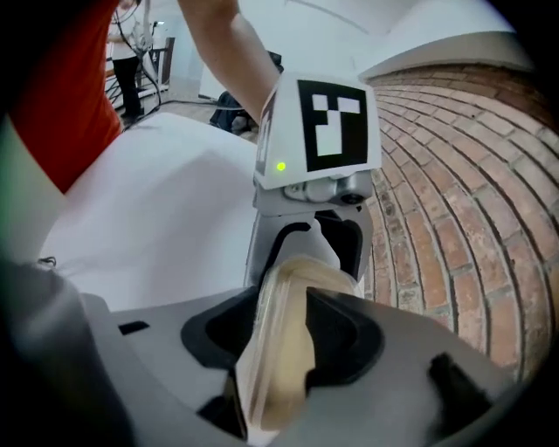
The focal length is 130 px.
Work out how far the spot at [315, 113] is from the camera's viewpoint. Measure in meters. around 0.074m
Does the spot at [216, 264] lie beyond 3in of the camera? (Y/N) Y
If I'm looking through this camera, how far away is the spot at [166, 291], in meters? around 0.108m
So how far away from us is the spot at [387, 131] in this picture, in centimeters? around 47.4cm
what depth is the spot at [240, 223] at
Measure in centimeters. around 18.1cm
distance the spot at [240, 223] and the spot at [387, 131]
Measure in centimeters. around 80.2cm
